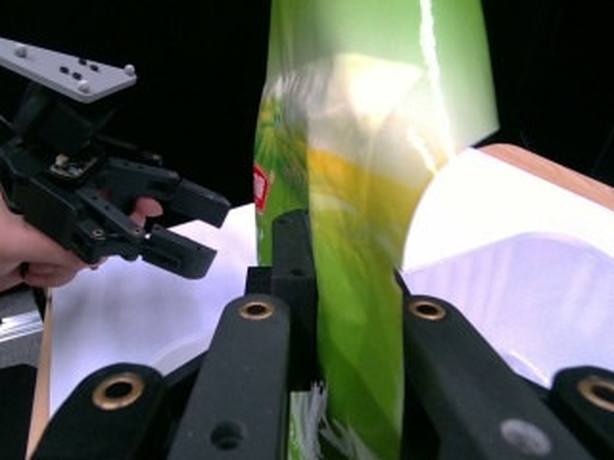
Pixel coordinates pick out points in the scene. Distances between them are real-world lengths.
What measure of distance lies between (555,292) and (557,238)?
0.102 feet

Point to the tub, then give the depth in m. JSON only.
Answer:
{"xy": [547, 298], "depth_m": 0.244}

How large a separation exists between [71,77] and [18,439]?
0.268 metres

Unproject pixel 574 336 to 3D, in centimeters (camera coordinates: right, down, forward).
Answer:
(14.7, 5.9, 23.8)

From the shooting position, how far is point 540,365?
26.3 centimetres

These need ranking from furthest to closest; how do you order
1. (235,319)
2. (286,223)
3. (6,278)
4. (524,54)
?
(524,54) → (6,278) → (286,223) → (235,319)

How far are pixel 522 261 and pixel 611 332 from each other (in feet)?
0.171

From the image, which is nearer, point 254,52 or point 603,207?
point 603,207

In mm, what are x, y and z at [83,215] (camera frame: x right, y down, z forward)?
(-121, -8, 218)

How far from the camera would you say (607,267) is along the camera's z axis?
217mm

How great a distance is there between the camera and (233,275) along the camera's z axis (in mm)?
359

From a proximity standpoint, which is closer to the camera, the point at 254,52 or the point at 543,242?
the point at 543,242

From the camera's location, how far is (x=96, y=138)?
27.1cm

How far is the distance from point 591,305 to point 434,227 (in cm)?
18.3

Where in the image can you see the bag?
[355, 192]

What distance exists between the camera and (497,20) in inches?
44.95

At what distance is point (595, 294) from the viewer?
22.3 cm

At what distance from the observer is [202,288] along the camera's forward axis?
348 mm

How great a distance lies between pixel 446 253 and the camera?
0.368 meters
